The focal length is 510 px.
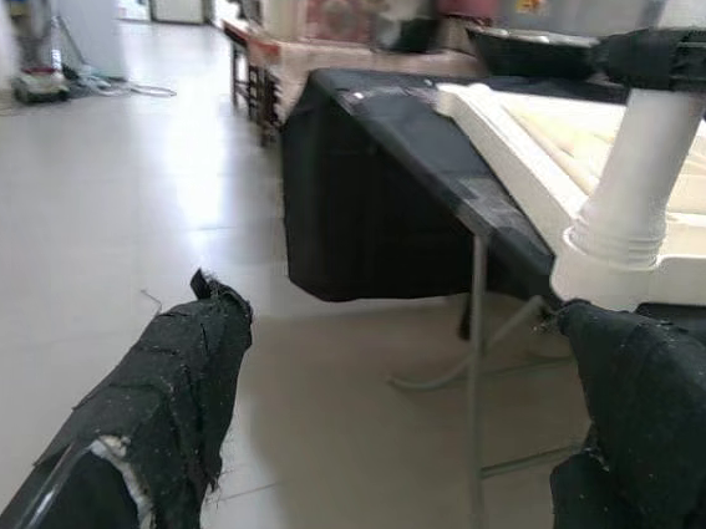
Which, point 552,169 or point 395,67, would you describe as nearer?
point 552,169

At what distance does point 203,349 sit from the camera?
8.0cm

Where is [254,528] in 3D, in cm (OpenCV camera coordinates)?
(-17.0, 45.9, 89.4)

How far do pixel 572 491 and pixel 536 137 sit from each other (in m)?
0.537

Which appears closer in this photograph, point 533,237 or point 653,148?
point 653,148

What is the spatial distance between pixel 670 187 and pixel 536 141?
28.5 cm

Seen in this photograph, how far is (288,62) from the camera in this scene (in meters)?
1.255

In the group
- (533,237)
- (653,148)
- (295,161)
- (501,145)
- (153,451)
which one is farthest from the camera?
(295,161)

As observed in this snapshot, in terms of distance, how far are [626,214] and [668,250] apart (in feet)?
0.237

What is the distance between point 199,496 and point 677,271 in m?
0.305

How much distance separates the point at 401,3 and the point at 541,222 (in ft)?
3.587

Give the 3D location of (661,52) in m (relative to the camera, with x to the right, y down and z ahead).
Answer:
(0.150, -0.103, 0.235)

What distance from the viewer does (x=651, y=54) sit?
23.9cm

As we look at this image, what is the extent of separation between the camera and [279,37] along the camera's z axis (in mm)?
1341

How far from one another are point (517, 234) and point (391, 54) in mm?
1053

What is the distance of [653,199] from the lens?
27.9 centimetres

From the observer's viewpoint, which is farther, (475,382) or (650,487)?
(475,382)

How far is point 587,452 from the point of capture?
0.091 metres

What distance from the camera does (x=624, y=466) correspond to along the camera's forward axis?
0.079 meters

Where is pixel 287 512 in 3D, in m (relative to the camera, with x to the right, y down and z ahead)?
(-0.118, 0.447, 0.923)

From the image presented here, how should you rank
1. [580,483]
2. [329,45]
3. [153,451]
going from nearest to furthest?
1. [153,451]
2. [580,483]
3. [329,45]

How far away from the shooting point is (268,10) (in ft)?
4.515

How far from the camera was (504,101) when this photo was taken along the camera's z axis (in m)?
0.687
